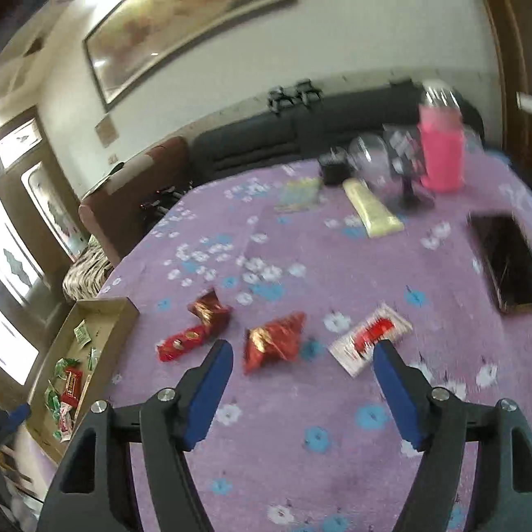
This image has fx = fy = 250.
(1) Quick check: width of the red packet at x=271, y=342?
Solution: 3.7 cm
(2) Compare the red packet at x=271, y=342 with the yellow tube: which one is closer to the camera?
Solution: the red packet
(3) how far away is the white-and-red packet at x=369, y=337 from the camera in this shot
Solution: 21.1 cm
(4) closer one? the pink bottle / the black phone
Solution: the black phone
